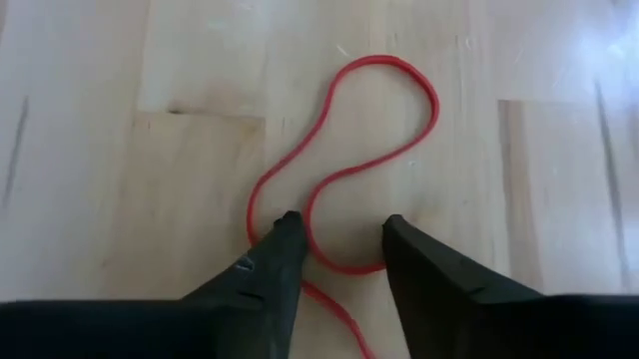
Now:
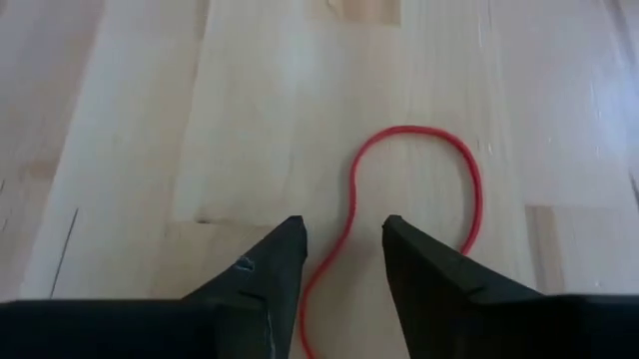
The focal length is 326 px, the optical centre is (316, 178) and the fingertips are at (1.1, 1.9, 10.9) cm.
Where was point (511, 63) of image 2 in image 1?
out of view
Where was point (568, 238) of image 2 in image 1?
[535, 133]
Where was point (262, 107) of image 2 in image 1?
out of view
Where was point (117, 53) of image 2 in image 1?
out of view
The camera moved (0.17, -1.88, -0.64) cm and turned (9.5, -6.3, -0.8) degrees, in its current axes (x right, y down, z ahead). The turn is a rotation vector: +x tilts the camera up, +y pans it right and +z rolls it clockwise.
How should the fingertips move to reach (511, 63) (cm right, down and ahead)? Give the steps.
Match in image 1: out of view, so can't triangulate
Depth ≈ 14.0 cm
Right of the camera = (x - centre x) × depth / focal length = (511 - 316) × 14.0 / 326 = 8.4 cm
Down from the camera = (y - centre y) × depth / focal length = (63 - 178) × 14.0 / 326 = -4.9 cm
From the fingertips = (right, down, depth) - fingertips = (8.4, -4.9, 14.0) - (1.1, 1.9, 10.9) = (7.3, -6.8, 3.1) cm
Between the fingers? no
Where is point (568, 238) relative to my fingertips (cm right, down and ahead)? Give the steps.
Match in image 1: (535, 133)
Lens distortion: small
Without the rotation = (535, 133) rotated by (-9.5, 6.3, 0.8) degrees = (589, 189)
Shift in y = 189 - 238 = -49 px
Pixels from centre = 189 - 178 = 11 px
Depth = (focal length × move down - pixels from centre × move ahead) / shift = (326 × (-1.88) - 11 × (-0.64)) / (-49) = (-612.88 - (-7.04)) / (-49) = -605.84 / (-49) = 12.4 cm
Right of the camera = (x - centre x) × depth / focal length = (568 - 316) × 12.4 / 326 = 9.6 cm
Down from the camera = (y - centre y) × depth / focal length = (238 - 178) × 12.4 / 326 = 2.3 cm
From the fingertips = (right, down, depth) - fingertips = (9.6, 2.3, 12.4) - (1.1, 1.9, 10.9) = (8.5, 0.4, 1.5) cm
Between the fingers? no
